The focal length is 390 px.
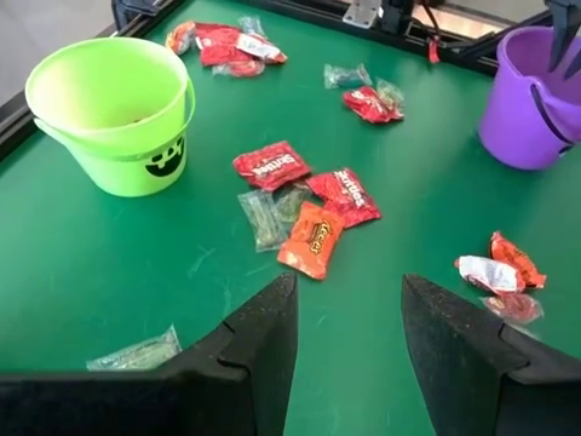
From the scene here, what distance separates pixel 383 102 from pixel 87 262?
43.7 centimetres

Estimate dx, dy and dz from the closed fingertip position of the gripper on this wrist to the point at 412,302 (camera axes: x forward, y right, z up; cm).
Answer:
(-1.4, 1.3, 0.0)

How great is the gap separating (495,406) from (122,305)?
1.254 feet

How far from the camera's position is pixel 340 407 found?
0.342 metres

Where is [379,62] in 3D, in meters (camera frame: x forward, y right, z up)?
(0.643, 0.148, 0.258)

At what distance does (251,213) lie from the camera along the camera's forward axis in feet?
1.457

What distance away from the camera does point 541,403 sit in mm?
49

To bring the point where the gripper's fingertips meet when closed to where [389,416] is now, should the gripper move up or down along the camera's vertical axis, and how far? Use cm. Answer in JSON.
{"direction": "down", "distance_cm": 15.5}

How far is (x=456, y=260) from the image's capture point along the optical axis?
0.430m

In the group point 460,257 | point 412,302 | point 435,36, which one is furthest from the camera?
point 435,36

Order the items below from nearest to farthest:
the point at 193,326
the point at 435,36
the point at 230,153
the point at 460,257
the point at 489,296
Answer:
the point at 193,326 < the point at 489,296 < the point at 460,257 < the point at 230,153 < the point at 435,36

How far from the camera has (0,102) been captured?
5.771ft

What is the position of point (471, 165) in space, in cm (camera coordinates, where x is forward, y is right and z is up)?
(52.1, 24.8, 7.2)

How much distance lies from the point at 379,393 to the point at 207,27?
0.590 m

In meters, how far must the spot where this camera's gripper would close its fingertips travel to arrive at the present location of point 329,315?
0.292

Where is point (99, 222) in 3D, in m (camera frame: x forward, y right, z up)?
(0.438, -0.206, -0.005)

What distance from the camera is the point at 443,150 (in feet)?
1.750

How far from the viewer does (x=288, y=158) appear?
50.0 cm

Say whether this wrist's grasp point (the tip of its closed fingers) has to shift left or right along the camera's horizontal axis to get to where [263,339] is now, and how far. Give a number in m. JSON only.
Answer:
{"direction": "left", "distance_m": 0.022}

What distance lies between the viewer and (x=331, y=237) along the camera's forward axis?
424mm

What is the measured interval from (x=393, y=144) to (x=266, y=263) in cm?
25.2

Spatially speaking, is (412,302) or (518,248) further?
(518,248)

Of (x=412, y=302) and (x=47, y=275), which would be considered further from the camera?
(x=47, y=275)

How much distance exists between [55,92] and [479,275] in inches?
18.99

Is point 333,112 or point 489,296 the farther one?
point 333,112

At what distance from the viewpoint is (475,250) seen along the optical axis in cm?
44.4

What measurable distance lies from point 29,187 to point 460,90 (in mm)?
614
